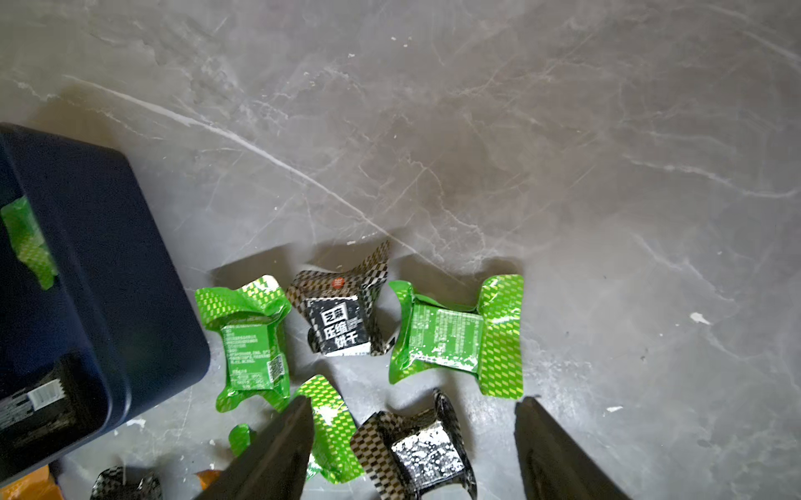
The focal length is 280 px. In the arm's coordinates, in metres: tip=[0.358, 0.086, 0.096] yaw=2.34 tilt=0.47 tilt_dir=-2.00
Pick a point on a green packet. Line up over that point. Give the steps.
Green packet: at (460, 337)
Going straight down, the gripper lands at: (430, 337)
Error right in the picture ≈ 0.018 m
Error up in the picture ≈ 0.001 m
Picture right, in the arm's axes = (cos(yaw), sin(yaw)) = (cos(2.34), sin(2.34)) = (-0.696, 0.718)
Picture up, in the arm's axes = (-sin(yaw), cos(yaw)) = (-0.718, -0.696)
Move = error right × picture right + error up × picture up = 0.018 × (-0.696, 0.718) + 0.001 × (-0.718, -0.696) = (-0.013, 0.012) m
New position = tip + move = (0.358, 0.086) + (-0.013, 0.012) = (0.345, 0.098) m
Distance to move = √((-0.013)² + 0.012²) = 0.018 m
Already lined up (within 0.02 m)? 0.018 < 0.02, so yes
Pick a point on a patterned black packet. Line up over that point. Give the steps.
Patterned black packet: at (332, 299)
Going straight down, the gripper lands at: (430, 337)
Error right in the picture ≈ -0.055 m
Error up in the picture ≈ 0.022 m
Picture right, in the arm's axes = (cos(yaw), sin(yaw)) = (cos(2.34), sin(2.34)) = (-0.696, 0.718)
Picture up, in the arm's axes = (-sin(yaw), cos(yaw)) = (-0.718, -0.696)
Move = error right × picture right + error up × picture up = -0.055 × (-0.696, 0.718) + 0.022 × (-0.718, -0.696) = (0.022, -0.055) m
New position = tip + move = (0.358, 0.086) + (0.022, -0.055) = (0.380, 0.031) m
Distance to move = √(0.022² + (-0.055)²) = 0.059 m
Already lined up (within 0.02 m)? 0.059 ≥ 0.02, so no
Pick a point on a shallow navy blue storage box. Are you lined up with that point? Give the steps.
Shallow navy blue storage box: at (115, 316)
Going straight down, the gripper lands at: (430, 337)
Error right in the picture ≈ -0.180 m
Error up in the picture ≈ 0.011 m
Picture right, in the arm's axes = (cos(yaw), sin(yaw)) = (cos(2.34), sin(2.34)) = (-0.696, 0.718)
Picture up, in the arm's axes = (-sin(yaw), cos(yaw)) = (-0.718, -0.696)
Move = error right × picture right + error up × picture up = -0.180 × (-0.696, 0.718) + 0.011 × (-0.718, -0.696) = (0.117, -0.137) m
New position = tip + move = (0.358, 0.086) + (0.117, -0.137) = (0.475, -0.051) m
Distance to move = √(0.117² + (-0.137)²) = 0.180 m
Lined up (within 0.02 m)? 0.180 ≥ 0.02, so no
